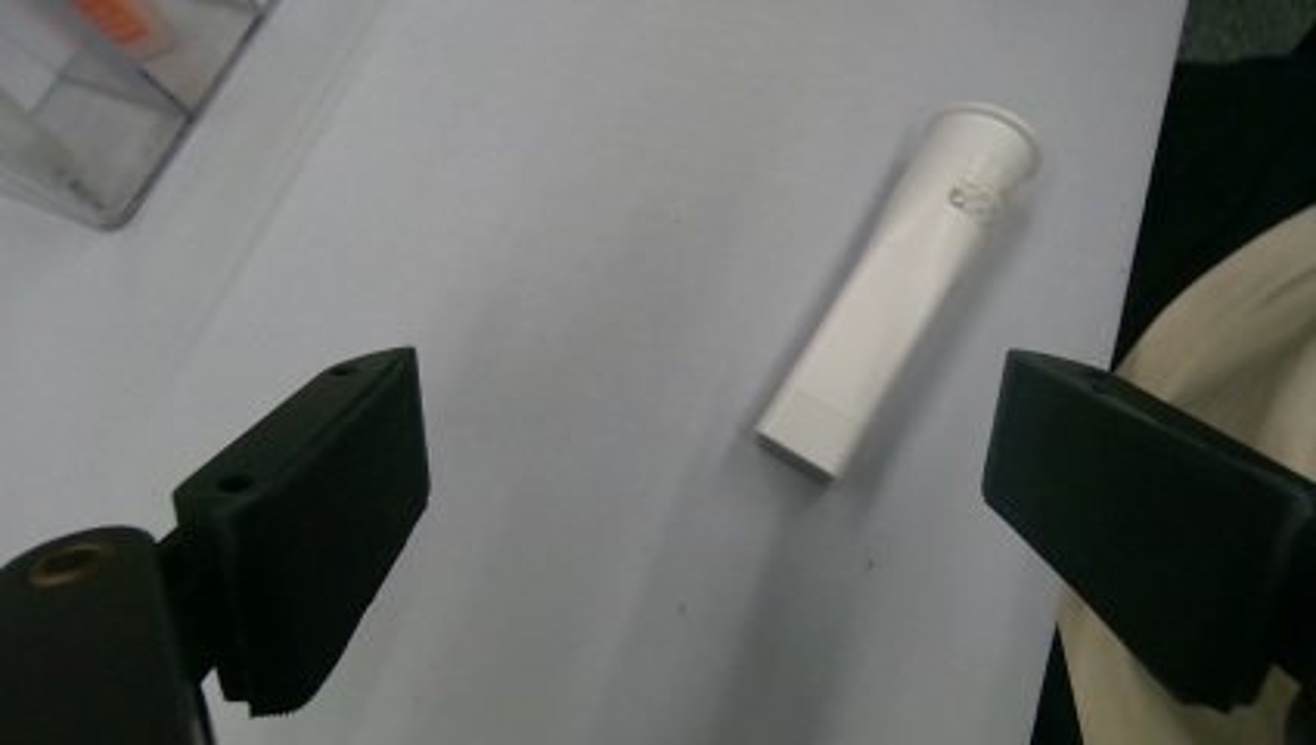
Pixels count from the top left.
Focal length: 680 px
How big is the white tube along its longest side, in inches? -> Somewhere around 3.7 in.
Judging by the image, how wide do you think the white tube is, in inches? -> The white tube: about 0.8 in.
